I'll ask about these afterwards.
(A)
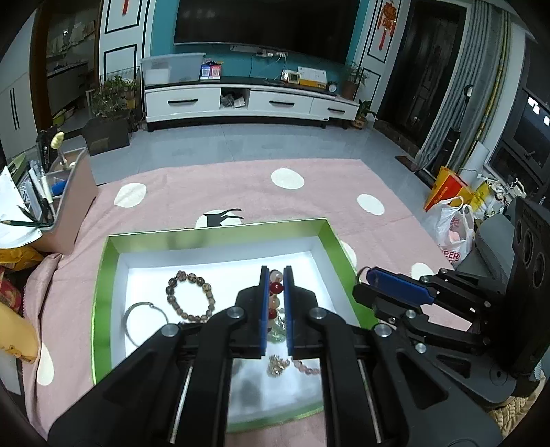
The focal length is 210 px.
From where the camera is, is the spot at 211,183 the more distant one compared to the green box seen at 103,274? yes
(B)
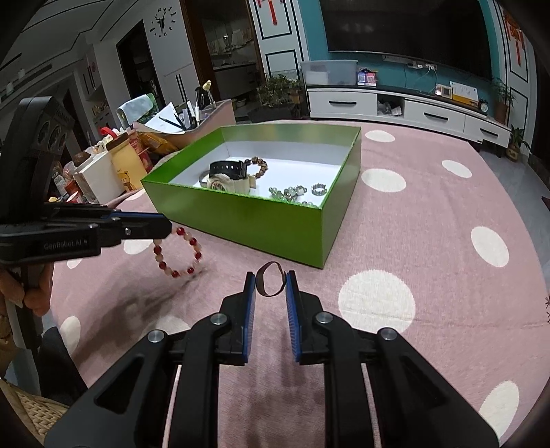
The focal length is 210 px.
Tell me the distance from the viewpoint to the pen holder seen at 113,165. 0.408 m
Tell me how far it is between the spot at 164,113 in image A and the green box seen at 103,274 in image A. 1.617 m
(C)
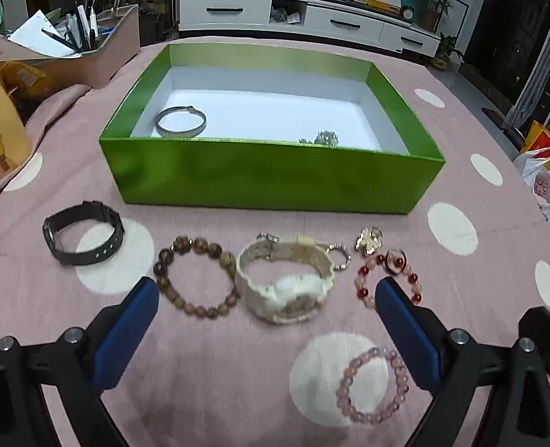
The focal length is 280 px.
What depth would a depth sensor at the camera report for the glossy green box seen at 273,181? 0.206 m
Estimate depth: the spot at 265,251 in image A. 0.284 m
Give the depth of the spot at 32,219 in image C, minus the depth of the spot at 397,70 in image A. -1.706 m
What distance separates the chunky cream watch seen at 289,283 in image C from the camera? 0.158 m
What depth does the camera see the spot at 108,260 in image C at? 0.187 m
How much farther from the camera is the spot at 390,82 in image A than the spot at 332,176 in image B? 1.716 m
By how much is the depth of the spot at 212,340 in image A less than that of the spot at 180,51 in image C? 0.219 m
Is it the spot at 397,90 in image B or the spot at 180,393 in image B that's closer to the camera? the spot at 180,393 in image B
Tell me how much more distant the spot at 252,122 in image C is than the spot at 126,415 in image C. 0.177 m
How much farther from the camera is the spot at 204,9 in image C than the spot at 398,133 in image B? 0.883 m
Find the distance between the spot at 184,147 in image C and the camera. 0.172 m
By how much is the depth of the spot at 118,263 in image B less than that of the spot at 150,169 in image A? 0.844 m
